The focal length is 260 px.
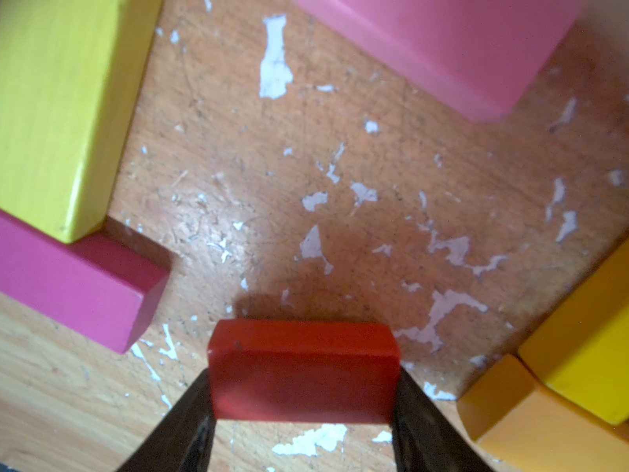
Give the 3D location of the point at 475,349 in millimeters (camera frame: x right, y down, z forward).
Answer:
(60, 39, 102)

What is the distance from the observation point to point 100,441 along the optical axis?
128mm

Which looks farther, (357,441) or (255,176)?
(357,441)

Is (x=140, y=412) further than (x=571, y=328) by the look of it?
Yes

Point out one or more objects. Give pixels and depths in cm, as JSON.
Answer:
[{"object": "dark red block", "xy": [302, 369], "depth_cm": 8.4}, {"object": "orange block", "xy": [538, 425], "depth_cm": 9.1}, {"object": "magenta block", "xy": [55, 278], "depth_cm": 8.2}]

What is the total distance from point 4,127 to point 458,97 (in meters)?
0.122

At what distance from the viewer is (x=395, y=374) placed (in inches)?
3.37

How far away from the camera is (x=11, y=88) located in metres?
0.066

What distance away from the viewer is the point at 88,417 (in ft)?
0.405

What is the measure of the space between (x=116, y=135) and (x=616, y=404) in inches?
6.83

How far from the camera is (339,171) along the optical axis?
84 millimetres

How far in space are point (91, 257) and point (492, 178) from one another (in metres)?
0.129

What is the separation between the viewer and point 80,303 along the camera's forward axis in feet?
0.279

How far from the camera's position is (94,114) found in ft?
0.224

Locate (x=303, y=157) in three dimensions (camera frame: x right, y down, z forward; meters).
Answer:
(-0.004, -0.023, 0.083)

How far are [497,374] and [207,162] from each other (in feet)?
0.404

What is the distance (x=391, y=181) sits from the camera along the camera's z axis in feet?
0.277

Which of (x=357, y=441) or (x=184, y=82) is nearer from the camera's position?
(x=184, y=82)
